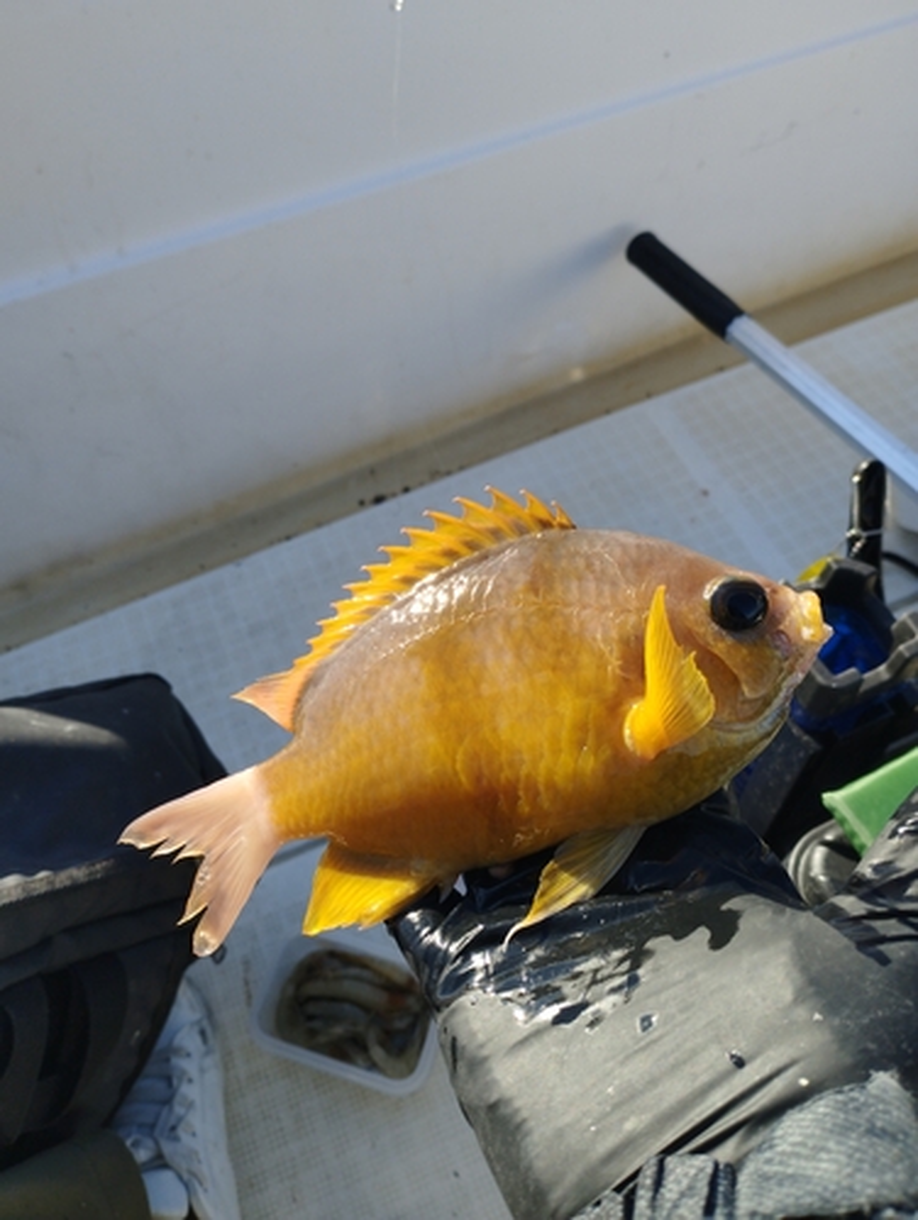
will need to grip the plastic container, how wide is it
1) 157 mm
2) 105 mm
-> 2
Of the two, the black rod grip and the plastic container, which is closest to the camera?
1) the plastic container
2) the black rod grip
-> 1
Not the length, the width: how wide is the black rod grip?
1) 28 mm
2) 16 mm
-> 1
